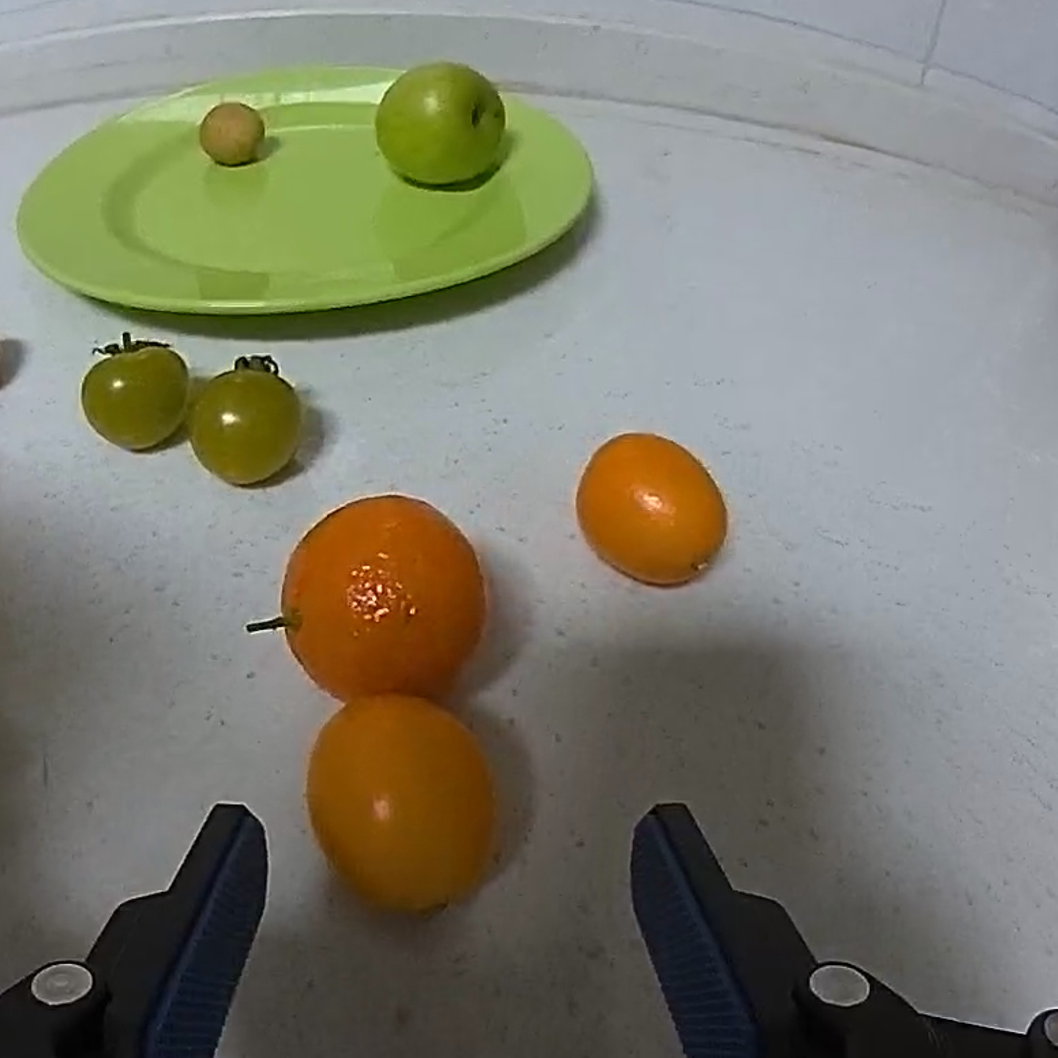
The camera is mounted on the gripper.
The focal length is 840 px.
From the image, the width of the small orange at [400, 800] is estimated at 3.2 centimetres.
